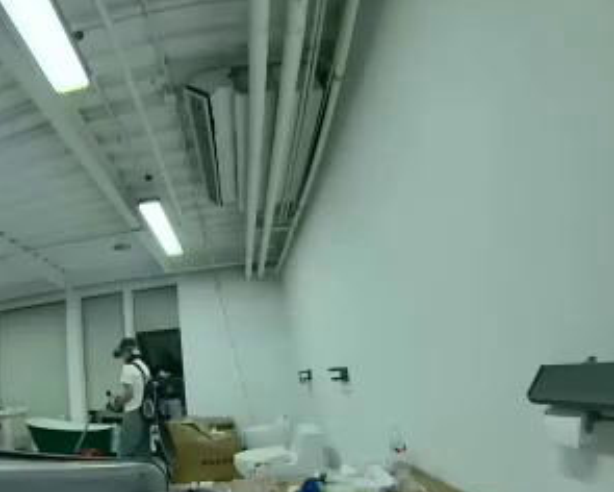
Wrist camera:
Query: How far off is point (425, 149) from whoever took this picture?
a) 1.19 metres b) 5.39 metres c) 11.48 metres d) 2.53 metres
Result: a
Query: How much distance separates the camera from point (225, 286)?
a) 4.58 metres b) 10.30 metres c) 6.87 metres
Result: a
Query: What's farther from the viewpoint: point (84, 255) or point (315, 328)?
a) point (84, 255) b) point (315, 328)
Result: a
